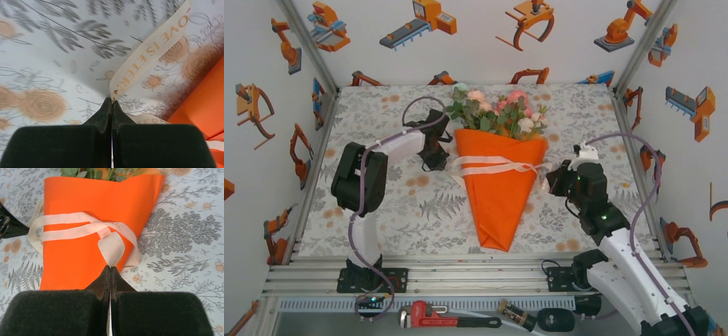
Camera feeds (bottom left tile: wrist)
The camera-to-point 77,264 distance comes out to 12 inches.
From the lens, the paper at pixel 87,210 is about 12 inches away.
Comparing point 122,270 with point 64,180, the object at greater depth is point 64,180.
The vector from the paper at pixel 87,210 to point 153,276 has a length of 8 inches.
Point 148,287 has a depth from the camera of 11 inches.
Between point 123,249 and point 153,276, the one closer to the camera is point 123,249.
